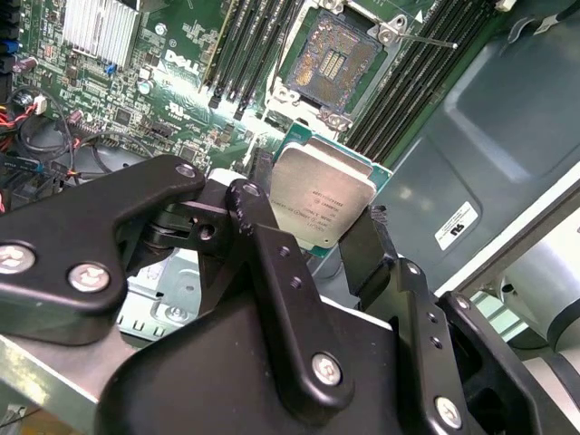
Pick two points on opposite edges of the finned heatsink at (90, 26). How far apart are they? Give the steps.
Real span ≈ 4.6 cm
Edge pixels: (65, 20), (134, 37)
Span in pixels = sqrt((134 - 65)^2 + (37 - 20)^2) = 71 px
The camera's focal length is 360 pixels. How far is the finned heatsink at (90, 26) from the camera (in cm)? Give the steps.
Depth = focal length * real span / span in pixels = 360 * 4.6 / 71 = 23.3 cm
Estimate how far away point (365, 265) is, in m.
0.14
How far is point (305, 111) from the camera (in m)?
0.28
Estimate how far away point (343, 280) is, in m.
0.32
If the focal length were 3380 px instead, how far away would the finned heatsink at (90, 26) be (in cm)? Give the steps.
Depth = focal length * real span / span in pixels = 3380 * 4.6 / 71 = 219.0 cm
